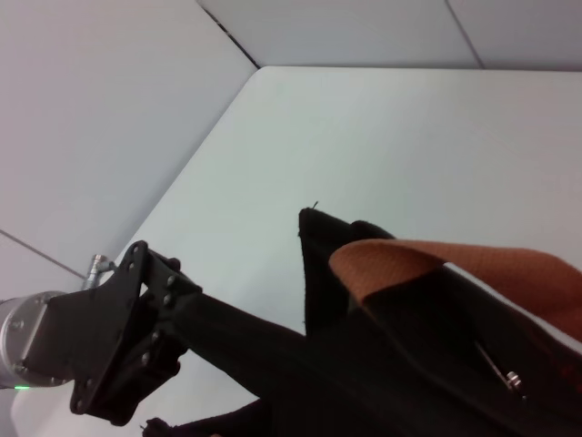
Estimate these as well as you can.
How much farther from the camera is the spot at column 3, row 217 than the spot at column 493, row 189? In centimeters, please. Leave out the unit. 26.4
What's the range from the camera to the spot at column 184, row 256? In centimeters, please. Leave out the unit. 66.9
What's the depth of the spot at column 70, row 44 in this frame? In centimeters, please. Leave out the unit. 70.0
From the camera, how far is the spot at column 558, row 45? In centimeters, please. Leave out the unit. 44.2
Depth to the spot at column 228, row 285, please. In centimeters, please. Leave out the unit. 58.1
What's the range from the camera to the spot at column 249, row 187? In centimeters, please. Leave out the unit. 66.4
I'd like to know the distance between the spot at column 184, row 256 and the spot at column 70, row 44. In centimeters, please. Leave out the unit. 30.5
